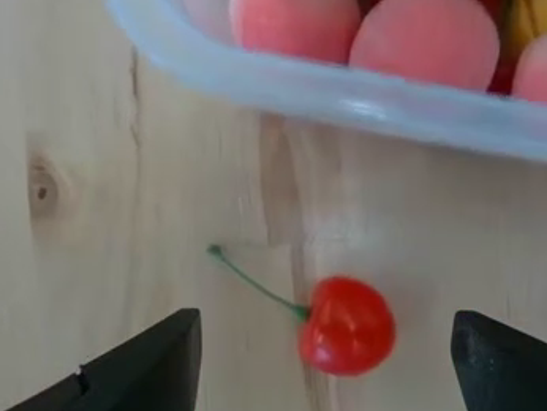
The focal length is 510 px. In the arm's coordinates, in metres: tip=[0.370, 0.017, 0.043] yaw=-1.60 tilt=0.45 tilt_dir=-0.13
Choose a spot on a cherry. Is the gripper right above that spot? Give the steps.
Cherry: pixel (347, 326)
Spot straight below the gripper: (320, 325)
Gap right in the image ≈ 0.007 m
Gap up in the image ≈ 0.000 m
Image right, in the arm's axes = (cos(yaw), sin(yaw)) = (cos(-1.60), sin(-1.60)) = (-0.029, -1.000)
Image up, in the arm's axes = (-sin(yaw), cos(yaw)) = (1.000, -0.029)
Move = gap right × image right + gap up × image up = 0.007 × (-0.029, -1.000) + 0.000 × (1.000, -0.029) = (0.000, -0.007) m
Target = tip + move = (0.370, 0.017) + (0.000, -0.007) = (0.370, 0.010) m
Length of the move = √(0.000² + (-0.007)²) = 0.007 m
Lined up (within 0.02 m)? 0.007 < 0.02, so yes
